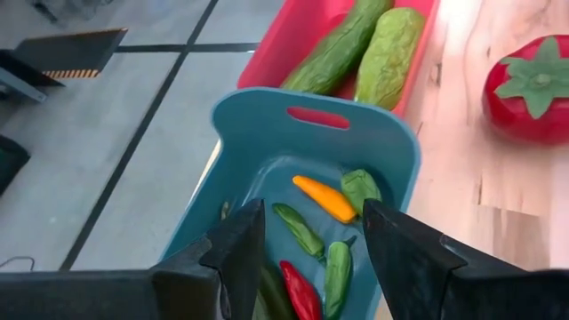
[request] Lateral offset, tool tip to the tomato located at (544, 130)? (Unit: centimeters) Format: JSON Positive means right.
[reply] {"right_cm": 13.9}
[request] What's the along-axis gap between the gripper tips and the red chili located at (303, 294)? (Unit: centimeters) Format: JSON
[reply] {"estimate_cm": 5.5}
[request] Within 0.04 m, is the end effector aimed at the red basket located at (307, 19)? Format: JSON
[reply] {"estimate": false}
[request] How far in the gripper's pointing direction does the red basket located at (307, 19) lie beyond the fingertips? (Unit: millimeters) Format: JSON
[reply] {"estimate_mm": 224}
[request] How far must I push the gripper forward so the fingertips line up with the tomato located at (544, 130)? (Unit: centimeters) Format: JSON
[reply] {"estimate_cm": 6.6}
